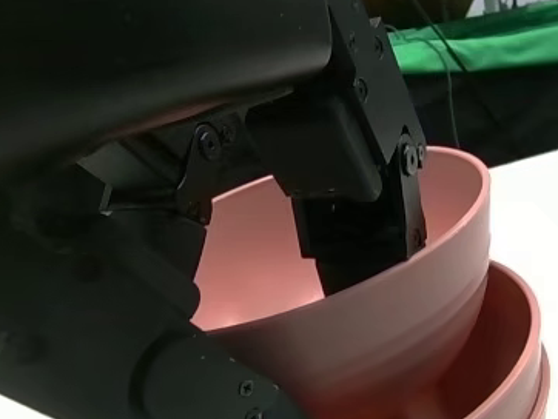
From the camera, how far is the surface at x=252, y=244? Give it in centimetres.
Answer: 25.1
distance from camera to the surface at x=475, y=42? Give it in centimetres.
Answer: 87.0
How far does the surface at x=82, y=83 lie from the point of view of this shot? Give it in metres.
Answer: 0.067
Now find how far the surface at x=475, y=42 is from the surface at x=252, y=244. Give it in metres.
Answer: 0.733
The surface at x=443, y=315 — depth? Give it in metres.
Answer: 0.143
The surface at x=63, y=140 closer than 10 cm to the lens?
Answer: Yes
